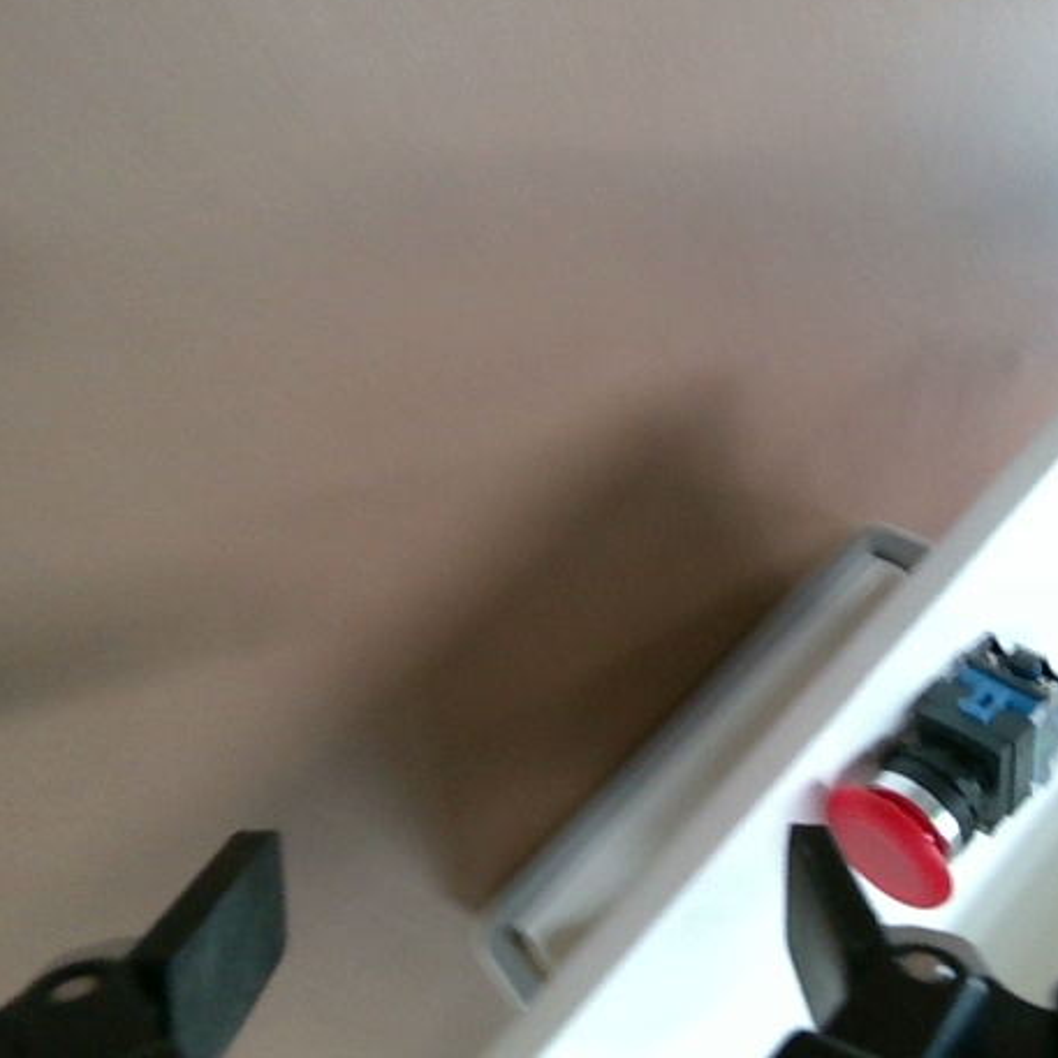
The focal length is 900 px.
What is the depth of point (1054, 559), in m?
0.330
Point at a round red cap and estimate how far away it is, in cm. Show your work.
Location: (883, 832)
Endpoints: (837, 787), (947, 897)
Size in the image = √((947 - 837)² + (897 - 787)²) = 156 px
True size ≈ 4.9 cm
Depth = focal length × true size / size in the image = 900 × 4.9 / 156 = 28.3 cm
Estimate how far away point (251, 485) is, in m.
0.278
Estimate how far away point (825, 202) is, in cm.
37.6
